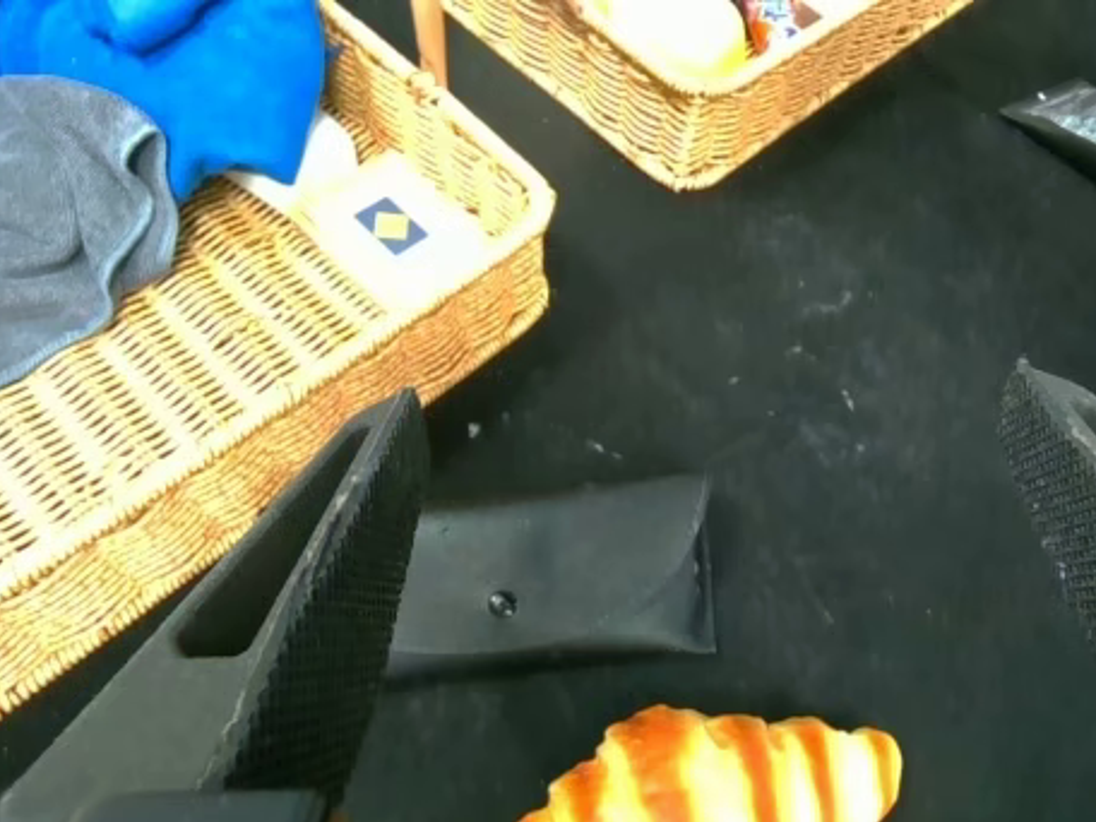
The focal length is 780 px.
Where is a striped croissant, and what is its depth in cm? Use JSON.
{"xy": [695, 782], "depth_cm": 24.8}
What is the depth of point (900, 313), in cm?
41.0
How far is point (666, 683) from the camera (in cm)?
30.5
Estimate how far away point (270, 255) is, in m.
0.37
